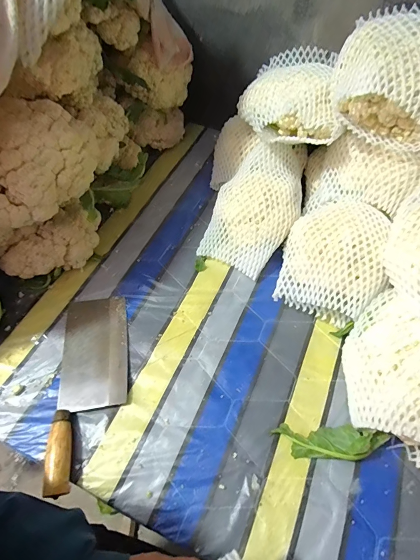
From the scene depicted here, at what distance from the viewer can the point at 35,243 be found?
1.682 ft

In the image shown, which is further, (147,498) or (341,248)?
(341,248)

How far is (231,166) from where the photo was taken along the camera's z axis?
0.665 metres

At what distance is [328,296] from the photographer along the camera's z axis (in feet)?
1.667

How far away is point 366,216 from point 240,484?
1.456 feet

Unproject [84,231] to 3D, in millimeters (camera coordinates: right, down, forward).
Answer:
(-221, -86, 571)

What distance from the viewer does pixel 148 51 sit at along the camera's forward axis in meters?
0.606

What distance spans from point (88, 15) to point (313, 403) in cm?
70.3

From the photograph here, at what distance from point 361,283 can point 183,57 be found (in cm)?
55.2

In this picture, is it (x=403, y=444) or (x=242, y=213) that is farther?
(x=242, y=213)

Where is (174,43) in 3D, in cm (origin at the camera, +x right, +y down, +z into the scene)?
(-6.7, -45.0, 61.8)

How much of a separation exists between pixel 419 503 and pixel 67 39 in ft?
2.577

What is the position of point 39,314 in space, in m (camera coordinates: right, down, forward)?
(-0.284, 0.058, 0.540)

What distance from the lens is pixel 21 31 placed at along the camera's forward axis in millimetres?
368

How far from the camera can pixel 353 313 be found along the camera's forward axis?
1.628 feet

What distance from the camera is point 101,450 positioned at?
0.441 meters

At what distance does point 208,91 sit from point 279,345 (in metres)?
0.593

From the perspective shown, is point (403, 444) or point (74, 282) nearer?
point (403, 444)

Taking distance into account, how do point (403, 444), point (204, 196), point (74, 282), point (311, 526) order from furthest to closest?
point (204, 196), point (74, 282), point (403, 444), point (311, 526)

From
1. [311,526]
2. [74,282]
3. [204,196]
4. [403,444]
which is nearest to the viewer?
[311,526]

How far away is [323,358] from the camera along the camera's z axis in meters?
0.528

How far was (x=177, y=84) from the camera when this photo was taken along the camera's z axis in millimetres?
669

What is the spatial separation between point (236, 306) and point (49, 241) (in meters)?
0.328
